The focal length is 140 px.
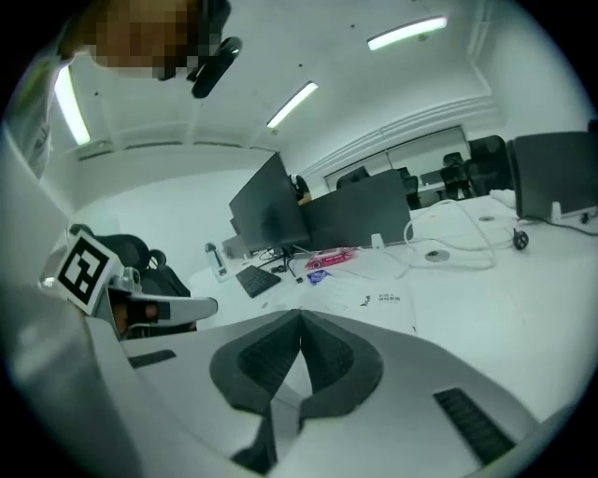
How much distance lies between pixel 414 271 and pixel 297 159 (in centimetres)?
428.4

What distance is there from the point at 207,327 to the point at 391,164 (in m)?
3.898

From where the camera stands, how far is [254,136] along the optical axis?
3009 millimetres

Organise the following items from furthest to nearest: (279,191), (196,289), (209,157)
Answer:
1. (209,157)
2. (196,289)
3. (279,191)

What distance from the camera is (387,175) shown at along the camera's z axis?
1.232 feet

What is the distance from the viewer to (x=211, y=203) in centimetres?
254.6

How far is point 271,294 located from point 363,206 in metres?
0.437

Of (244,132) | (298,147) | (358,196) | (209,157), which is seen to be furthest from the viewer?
(298,147)

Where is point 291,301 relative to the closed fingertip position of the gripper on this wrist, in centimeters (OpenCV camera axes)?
(-1.8, 11.2, 25.9)

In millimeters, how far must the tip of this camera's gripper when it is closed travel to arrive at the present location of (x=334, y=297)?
238

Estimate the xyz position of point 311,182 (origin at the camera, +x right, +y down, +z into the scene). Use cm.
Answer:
(31.0, -172.9, 400.9)

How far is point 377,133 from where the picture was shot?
218.8cm

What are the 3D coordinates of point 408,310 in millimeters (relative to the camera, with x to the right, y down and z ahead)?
(178, 116, 186)

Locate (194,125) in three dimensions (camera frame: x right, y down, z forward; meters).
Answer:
(-2.105, -2.279, 1.918)

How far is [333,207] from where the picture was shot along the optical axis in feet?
1.794

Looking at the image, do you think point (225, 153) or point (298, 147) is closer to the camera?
point (225, 153)

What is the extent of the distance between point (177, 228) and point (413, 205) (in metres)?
3.854

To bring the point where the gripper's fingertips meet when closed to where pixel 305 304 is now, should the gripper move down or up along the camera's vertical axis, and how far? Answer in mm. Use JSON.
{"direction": "down", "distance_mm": 105}

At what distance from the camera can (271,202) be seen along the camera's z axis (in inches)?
23.27

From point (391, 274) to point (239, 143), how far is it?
443.0 cm

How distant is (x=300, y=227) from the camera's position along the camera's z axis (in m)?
0.539

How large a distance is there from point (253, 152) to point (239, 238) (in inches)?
133.09

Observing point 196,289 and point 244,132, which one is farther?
point 244,132

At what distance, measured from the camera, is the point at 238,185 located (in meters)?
3.037

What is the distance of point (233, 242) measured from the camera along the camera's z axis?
1.459m

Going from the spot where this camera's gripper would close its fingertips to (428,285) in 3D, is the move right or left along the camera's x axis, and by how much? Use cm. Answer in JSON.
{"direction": "right", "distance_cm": 25.9}

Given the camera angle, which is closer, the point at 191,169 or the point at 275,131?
the point at 191,169
